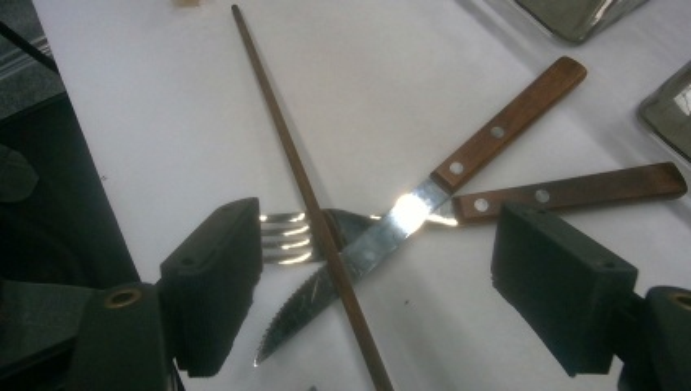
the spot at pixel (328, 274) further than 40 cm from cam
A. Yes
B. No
B.
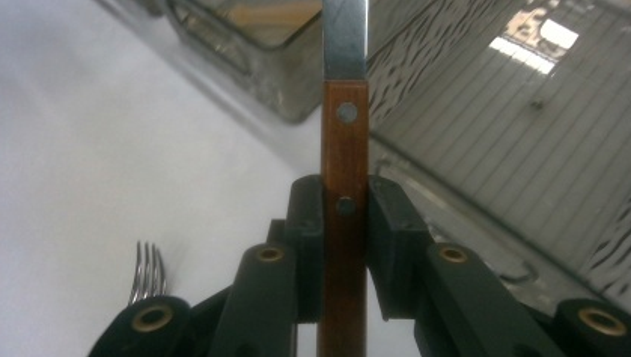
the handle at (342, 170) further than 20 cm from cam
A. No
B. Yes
A.
